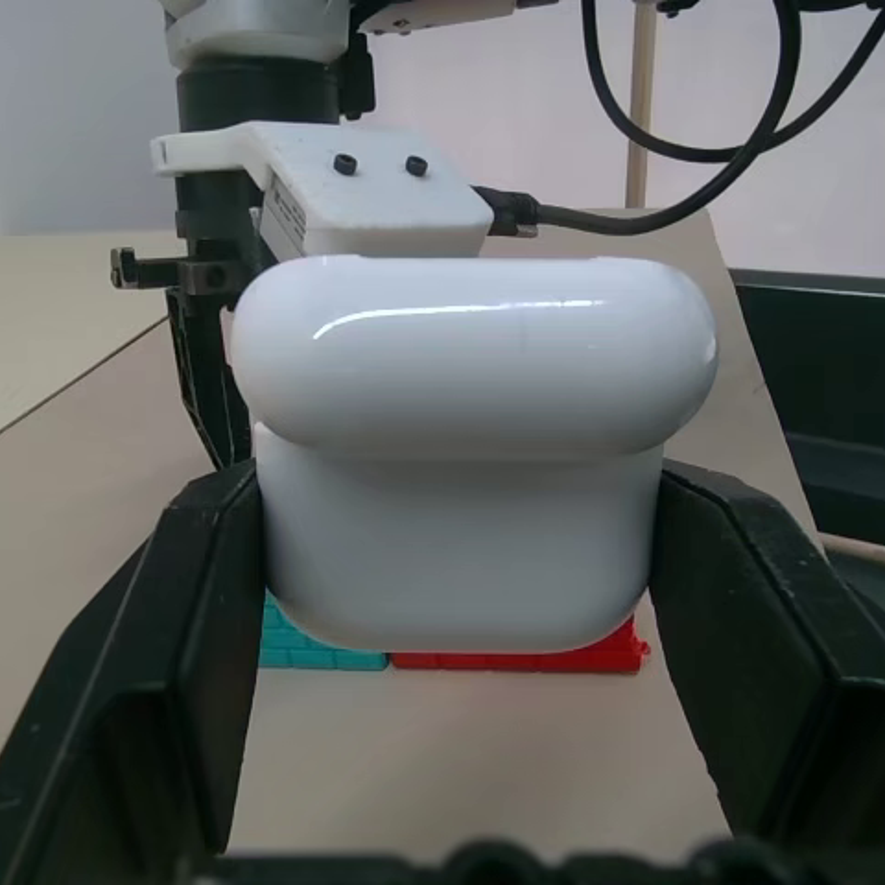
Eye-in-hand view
Please report the distance between the lens and the small glossy white rounded case. A rough figure will do. Use a full sentence. -> From where the picture was taken, the small glossy white rounded case is about 0.07 m away.
Check whether the small glossy white rounded case measures more than 0.02 m from side to side. Write 1 for yes and 0 for no. -> 1
